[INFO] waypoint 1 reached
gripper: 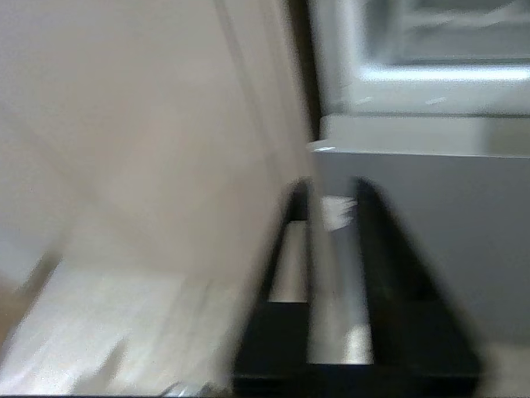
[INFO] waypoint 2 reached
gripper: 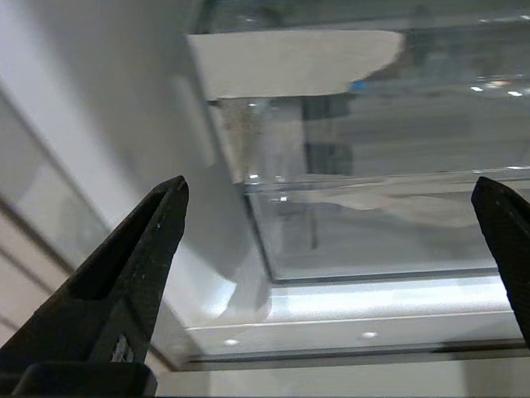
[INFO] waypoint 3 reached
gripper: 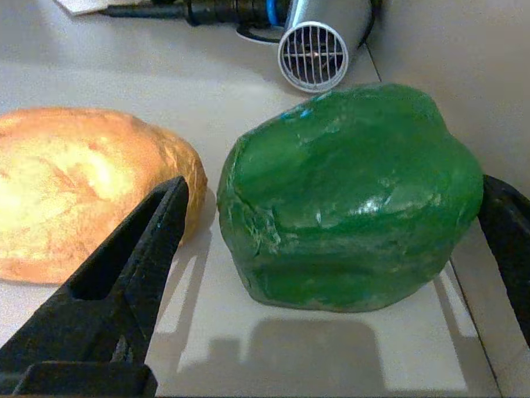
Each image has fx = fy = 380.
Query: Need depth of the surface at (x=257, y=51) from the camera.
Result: approximately 13.1 inches
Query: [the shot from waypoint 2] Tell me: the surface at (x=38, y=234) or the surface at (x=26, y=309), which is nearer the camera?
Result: the surface at (x=38, y=234)
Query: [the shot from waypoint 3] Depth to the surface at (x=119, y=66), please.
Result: approximately 11.9 inches
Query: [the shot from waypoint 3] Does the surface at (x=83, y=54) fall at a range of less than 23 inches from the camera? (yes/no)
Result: yes
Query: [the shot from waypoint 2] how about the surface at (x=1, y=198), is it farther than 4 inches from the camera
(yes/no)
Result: yes
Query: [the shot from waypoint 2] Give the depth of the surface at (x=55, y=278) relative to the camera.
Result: approximately 7.7 inches
